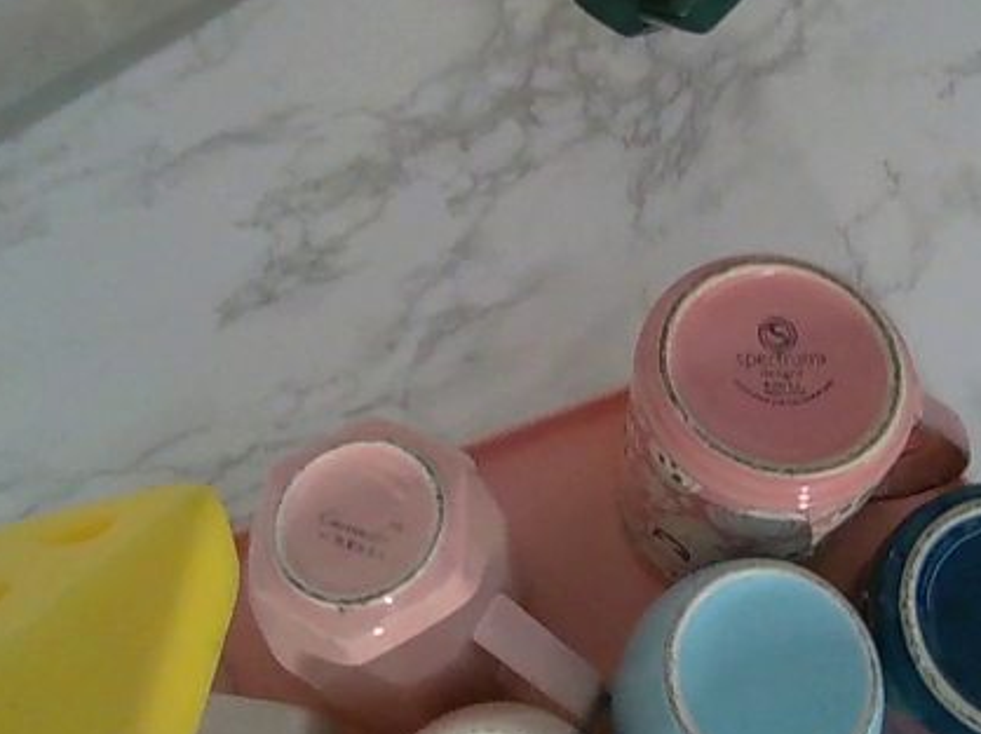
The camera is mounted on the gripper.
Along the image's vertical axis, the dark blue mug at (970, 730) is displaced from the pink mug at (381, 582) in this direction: down.
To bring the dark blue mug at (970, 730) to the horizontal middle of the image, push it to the left.
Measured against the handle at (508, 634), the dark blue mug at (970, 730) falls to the right in the image.
